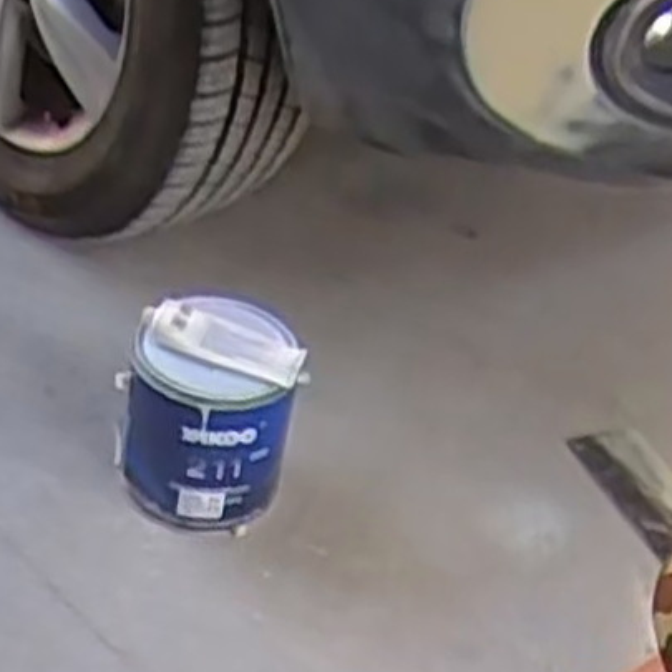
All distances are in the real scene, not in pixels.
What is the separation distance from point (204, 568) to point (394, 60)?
18.15 inches

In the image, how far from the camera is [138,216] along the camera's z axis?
133.7cm

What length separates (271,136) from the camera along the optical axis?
4.240 feet

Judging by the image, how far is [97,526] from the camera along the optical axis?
1.13 metres

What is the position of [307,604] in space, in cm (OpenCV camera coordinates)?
(-2.4, 23.0, 109.5)

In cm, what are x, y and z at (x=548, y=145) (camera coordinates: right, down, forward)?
(17.7, -16.0, 111.9)

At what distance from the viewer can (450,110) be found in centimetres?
112.1

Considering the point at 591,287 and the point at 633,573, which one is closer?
the point at 633,573

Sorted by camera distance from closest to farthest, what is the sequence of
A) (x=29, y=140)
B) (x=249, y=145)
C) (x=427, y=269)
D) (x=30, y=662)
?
1. (x=30, y=662)
2. (x=249, y=145)
3. (x=29, y=140)
4. (x=427, y=269)

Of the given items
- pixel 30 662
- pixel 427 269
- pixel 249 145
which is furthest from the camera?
pixel 427 269

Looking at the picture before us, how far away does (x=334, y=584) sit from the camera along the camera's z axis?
115.2cm

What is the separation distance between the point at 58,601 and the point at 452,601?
350 mm

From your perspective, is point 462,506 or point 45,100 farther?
point 45,100

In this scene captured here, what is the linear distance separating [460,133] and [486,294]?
17.71 inches

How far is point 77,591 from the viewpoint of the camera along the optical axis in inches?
41.92

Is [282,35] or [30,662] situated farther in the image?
[282,35]

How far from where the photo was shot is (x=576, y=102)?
107.8 cm

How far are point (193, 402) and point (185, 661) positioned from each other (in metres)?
0.21

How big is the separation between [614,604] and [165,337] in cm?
48.1

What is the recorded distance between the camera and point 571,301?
5.171 ft

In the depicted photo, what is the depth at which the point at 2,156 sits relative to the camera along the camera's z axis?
145.6cm

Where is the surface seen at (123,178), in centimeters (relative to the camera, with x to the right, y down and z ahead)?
(-22.0, -16.3, 132.8)

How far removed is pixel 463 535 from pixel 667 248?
527 millimetres
